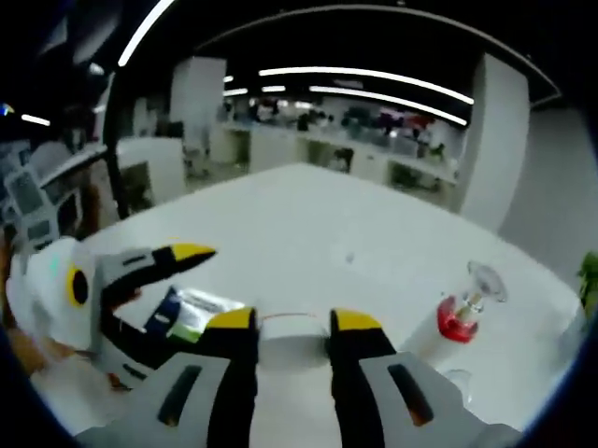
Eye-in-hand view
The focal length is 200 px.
What's the straight distance from the sachet at column 194, row 313 over to the flat white tube at column 291, row 343 in cm? Digits only. Answer: 19.8
Let me know the depth of the flat white tube at column 291, row 343. (Unit: cm) Digits only. Answer: 8.5
Which of these is closer to the viewer: the surface at column 243, row 219 or the surface at column 151, row 110? Answer: surface at column 243, row 219
Guess how far the sachet at column 194, row 313 is from the lens. (Unit: cm) Digits only. Answer: 22.0
distance camera the surface at column 317, row 176
(Unit: cm) Digits only. Answer: 79.1
